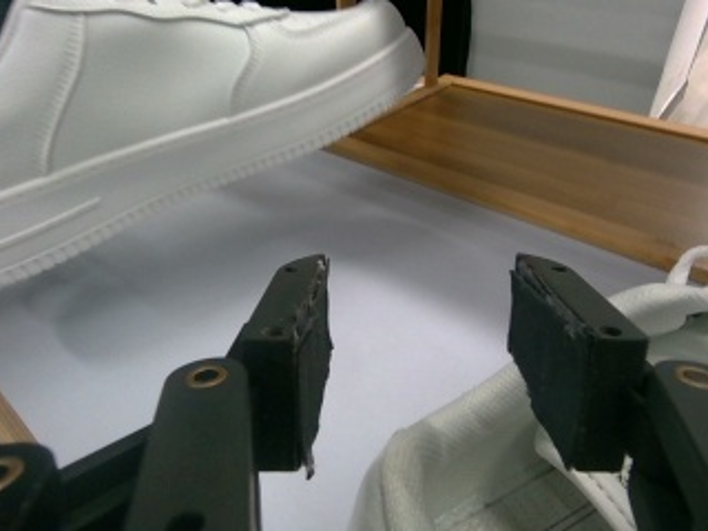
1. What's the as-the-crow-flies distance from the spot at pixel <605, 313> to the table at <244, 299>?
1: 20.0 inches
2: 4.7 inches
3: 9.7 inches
3
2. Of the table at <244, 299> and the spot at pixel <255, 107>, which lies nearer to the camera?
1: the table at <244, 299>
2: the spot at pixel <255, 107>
2
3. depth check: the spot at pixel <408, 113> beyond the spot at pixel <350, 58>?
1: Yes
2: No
1
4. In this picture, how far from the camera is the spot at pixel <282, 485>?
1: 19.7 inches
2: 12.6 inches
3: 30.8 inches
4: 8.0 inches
4
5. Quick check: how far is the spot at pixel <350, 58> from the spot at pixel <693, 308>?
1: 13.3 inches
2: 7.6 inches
2
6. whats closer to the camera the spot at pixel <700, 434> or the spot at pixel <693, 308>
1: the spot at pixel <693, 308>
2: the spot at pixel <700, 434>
2
